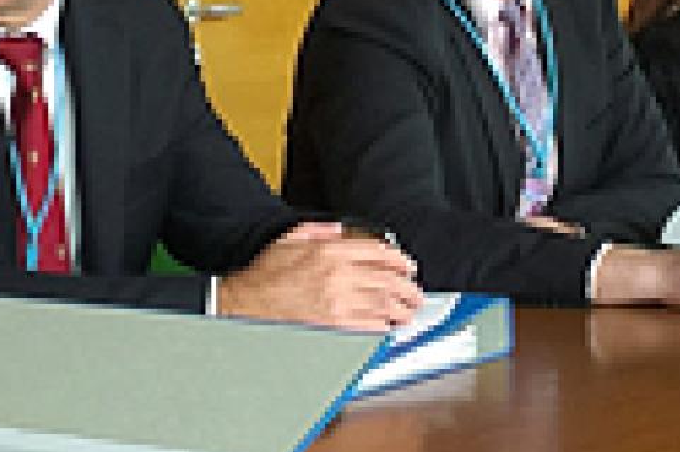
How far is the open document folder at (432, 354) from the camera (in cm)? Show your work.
Endpoints: (356, 386), (513, 336)
Physical size ~ 16.2 cm
Size in the image = sqrt((513 - 356)**2 + (386 - 336)**2) = 165 px
Focal length ~ 1870 px
Depth = focal length * physical size / size in the image = 1870 * 16.2 / 165 = 183.6 cm
